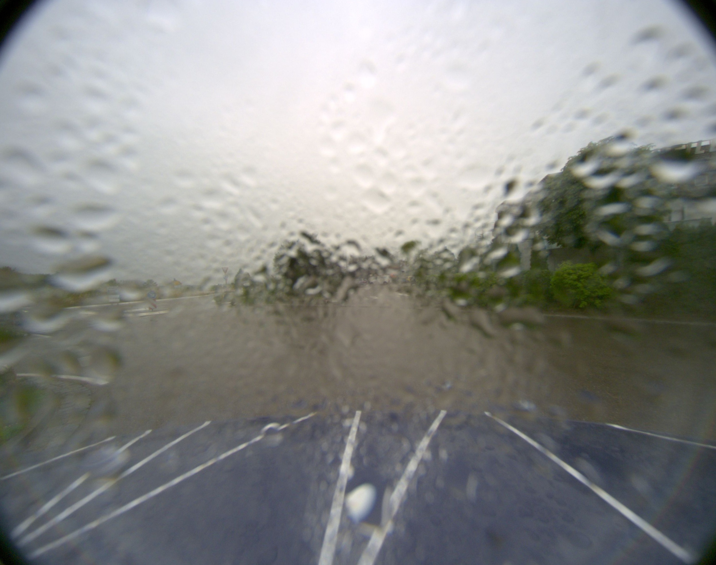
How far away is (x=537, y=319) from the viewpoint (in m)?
9.22

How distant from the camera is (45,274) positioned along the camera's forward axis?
37.3 meters

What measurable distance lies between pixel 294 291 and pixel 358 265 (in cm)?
2511

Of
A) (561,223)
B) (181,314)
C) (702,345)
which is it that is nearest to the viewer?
(702,345)

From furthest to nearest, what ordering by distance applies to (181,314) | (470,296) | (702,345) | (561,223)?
(181,314), (561,223), (470,296), (702,345)

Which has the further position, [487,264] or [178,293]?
[178,293]

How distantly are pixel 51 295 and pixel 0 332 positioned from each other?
83.4 ft

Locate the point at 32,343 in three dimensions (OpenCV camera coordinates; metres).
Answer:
(-13.97, 2.47, 10.75)

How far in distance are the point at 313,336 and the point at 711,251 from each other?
1169cm

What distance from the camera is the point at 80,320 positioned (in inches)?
676

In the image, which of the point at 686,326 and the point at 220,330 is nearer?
the point at 686,326

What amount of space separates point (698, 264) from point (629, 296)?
65.6 inches

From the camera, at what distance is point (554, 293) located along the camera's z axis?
1006cm

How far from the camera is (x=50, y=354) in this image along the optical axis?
834cm

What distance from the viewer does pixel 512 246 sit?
67.9 feet

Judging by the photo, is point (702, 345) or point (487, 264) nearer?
point (702, 345)

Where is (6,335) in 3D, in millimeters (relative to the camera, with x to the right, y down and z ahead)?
(-16556, 2362, 11783)

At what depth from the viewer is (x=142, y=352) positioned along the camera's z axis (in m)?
7.62

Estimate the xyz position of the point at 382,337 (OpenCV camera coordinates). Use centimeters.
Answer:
(68, 152, 739)

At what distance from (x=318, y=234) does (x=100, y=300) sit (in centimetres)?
2675

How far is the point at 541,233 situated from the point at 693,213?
1938cm

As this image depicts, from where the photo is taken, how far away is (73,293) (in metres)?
29.7

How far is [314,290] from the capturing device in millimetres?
26517
